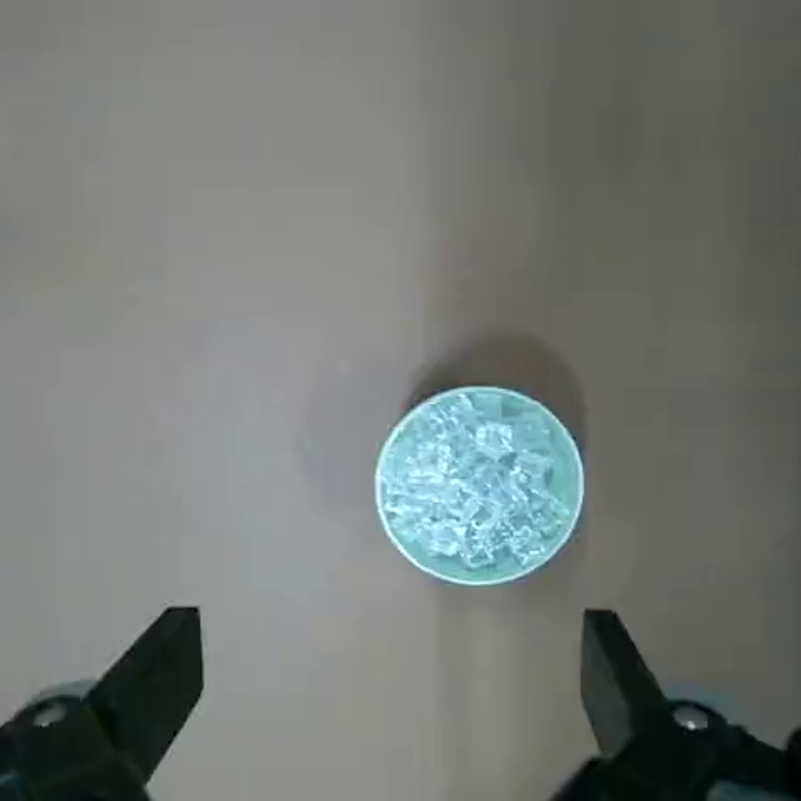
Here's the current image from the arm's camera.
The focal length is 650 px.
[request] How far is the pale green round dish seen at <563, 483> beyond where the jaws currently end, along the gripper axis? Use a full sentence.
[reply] In the gripper's forward direction, the gap from the tips to the pale green round dish seen at <563, 483> measures 0.275 m.
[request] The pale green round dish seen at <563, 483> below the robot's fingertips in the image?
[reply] No.
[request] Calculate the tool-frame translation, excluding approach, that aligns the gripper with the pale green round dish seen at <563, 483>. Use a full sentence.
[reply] To line the gripper up with the pale green round dish seen at <563, 483> in its own frame, it should move 0.092 m to the right and 0.033 m down.
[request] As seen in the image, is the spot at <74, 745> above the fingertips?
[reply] No.
